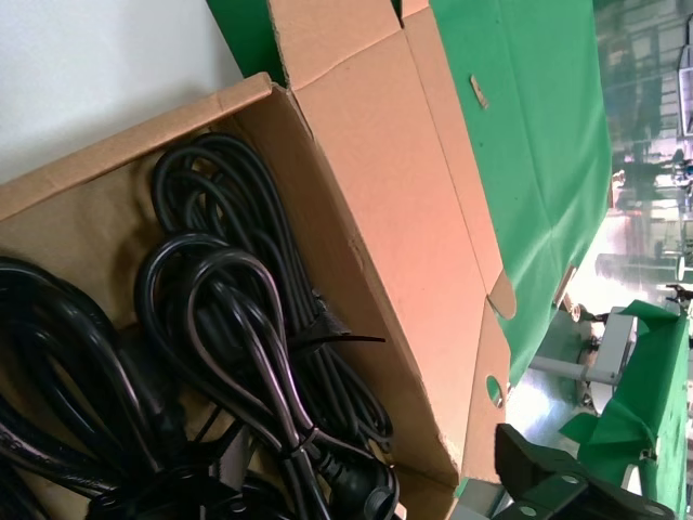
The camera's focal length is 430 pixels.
Question: Next: depth of the point at x=488, y=82 minus depth of the point at x=395, y=153. Answer in centimetres. Digits only.
Answer: 13.8

Question: How far from the camera would you say the point at x=224, y=300 is (centimetres)? Digits only.
Answer: 15.0

Question: Please compute the straight-line distance between the point at x=373, y=256 and the point at x=395, y=153. Answer in centimetres. Digits only.
Answer: 8.0

Question: Is the camera more than 8.7 centimetres away from the point at x=373, y=256?
Answer: yes

